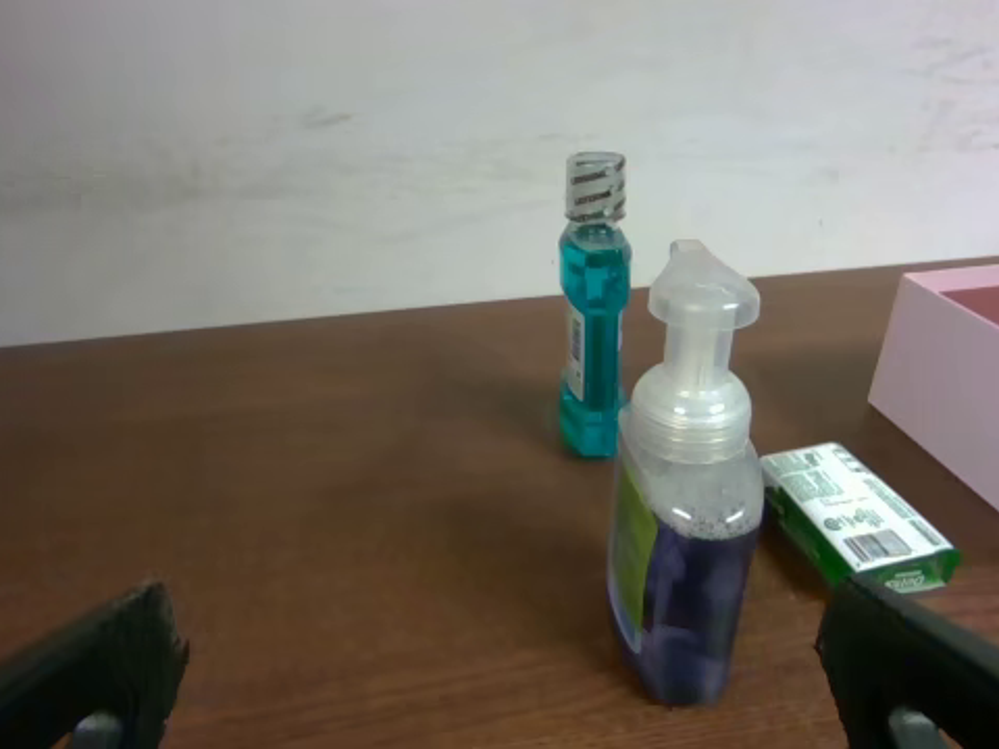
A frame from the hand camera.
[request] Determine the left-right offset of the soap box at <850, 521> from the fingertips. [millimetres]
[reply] Right by 165 mm
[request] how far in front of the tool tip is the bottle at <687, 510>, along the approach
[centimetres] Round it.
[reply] Approximately 11 cm
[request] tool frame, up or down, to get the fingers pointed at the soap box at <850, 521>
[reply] Down
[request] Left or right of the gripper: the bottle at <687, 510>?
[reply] Right
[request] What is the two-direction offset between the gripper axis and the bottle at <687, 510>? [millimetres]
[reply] Right by 62 mm and down by 70 mm
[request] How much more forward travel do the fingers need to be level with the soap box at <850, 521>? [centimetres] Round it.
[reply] Approximately 19 cm
